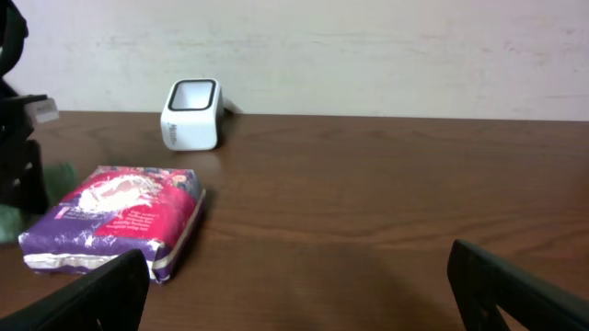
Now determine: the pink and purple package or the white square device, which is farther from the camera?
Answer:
white square device
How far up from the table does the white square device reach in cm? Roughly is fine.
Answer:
9
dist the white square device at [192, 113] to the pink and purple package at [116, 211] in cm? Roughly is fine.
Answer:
22
